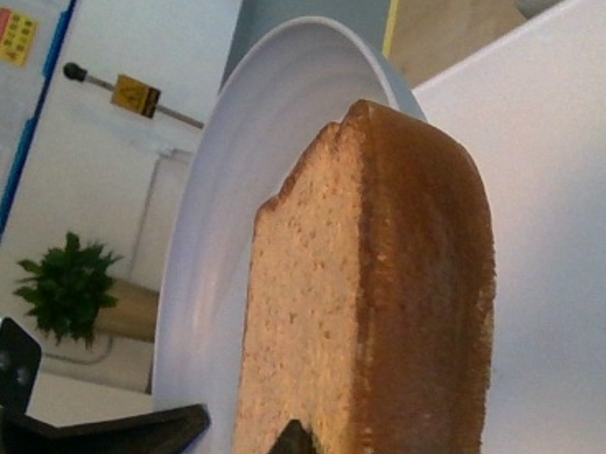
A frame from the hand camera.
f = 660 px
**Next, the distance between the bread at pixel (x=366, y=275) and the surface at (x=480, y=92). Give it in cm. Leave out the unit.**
65.7

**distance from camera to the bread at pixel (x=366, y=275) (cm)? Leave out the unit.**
7.8

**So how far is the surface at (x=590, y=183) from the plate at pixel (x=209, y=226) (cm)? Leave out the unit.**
36.3

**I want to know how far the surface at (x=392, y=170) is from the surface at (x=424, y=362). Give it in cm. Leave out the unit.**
2.5

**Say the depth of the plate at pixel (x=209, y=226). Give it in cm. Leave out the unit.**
27.9

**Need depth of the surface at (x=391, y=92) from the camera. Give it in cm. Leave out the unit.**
14.3

